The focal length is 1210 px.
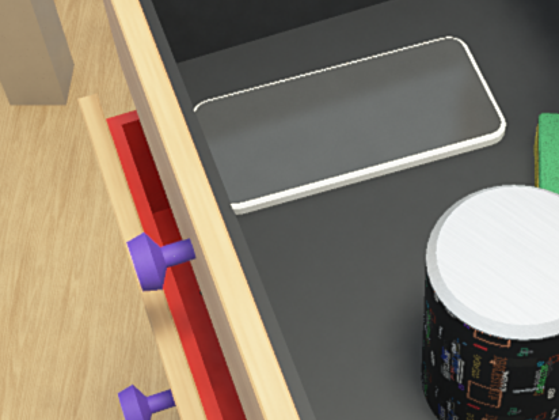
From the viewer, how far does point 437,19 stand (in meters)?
0.710

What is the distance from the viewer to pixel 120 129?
2.387ft

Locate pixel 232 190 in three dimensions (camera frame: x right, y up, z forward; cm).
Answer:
(-2.4, 1.0, 63.8)

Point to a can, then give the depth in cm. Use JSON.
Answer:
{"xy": [510, 313], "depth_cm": 46.6}

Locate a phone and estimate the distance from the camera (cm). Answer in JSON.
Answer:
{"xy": [349, 124], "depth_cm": 65.9}

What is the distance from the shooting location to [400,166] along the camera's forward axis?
64.4 centimetres

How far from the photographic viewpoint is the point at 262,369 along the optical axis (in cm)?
45.5

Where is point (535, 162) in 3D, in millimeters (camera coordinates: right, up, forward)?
(135, 25, 636)

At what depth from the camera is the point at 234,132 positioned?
0.661 metres

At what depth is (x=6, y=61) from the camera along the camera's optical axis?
6.471ft

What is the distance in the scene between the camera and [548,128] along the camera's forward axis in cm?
62.3

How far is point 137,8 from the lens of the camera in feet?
1.872
